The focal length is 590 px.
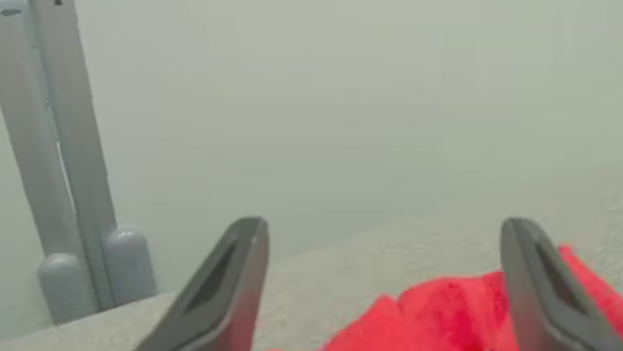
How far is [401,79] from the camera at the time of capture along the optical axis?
0.704m

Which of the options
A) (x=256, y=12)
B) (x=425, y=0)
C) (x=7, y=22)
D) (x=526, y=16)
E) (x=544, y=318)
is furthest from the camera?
(x=526, y=16)

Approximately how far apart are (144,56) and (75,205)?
0.525 feet

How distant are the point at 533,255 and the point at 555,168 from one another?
876mm

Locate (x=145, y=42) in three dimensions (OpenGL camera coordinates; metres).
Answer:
(-0.152, 0.122, -0.561)

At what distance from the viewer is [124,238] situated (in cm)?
61.8

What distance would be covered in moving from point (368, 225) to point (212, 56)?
1.009 feet

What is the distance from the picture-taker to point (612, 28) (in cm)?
82.9

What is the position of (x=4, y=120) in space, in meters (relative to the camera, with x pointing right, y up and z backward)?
(-0.263, 0.047, -0.526)

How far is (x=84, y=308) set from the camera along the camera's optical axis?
24.03 inches

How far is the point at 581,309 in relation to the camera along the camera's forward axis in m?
0.081

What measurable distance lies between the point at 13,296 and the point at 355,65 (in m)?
0.425

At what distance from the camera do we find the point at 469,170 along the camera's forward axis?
32.16 inches

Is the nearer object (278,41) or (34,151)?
(34,151)

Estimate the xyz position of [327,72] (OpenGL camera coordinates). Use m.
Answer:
(0.018, 0.114, -0.656)

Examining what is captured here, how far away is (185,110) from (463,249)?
0.348m

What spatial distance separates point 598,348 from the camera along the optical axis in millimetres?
73

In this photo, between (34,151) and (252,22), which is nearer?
(34,151)

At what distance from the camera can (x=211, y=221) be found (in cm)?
66.4

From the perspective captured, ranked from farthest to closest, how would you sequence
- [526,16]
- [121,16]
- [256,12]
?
[526,16] → [256,12] → [121,16]

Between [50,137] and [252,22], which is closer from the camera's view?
[50,137]

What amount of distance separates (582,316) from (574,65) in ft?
2.769

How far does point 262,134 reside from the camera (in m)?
0.651
